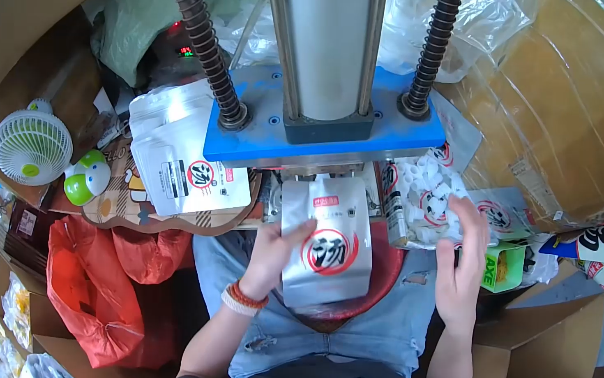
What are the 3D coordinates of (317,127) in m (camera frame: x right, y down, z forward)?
(0.012, -0.049, 0.198)

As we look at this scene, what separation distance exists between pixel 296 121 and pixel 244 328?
0.974 feet

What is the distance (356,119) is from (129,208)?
0.494 meters

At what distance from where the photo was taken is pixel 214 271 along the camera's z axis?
0.494 meters

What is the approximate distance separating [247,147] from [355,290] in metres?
0.271

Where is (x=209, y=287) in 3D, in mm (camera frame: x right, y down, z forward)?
(-197, 213, 486)

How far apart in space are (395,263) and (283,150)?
469 mm

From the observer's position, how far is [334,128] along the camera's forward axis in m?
0.199

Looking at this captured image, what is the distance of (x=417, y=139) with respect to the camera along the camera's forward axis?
0.213 meters

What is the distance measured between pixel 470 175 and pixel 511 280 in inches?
11.09

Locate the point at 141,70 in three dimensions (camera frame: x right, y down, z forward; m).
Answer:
(-0.409, -0.287, 0.488)

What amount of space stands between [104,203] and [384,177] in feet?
1.984

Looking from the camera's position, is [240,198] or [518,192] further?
[240,198]

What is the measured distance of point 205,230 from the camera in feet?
1.430

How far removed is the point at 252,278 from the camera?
1.015ft

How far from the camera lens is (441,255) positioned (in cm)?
21.1

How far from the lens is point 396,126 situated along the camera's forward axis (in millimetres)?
218

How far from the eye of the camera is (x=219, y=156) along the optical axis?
221mm

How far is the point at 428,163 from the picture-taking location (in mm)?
400
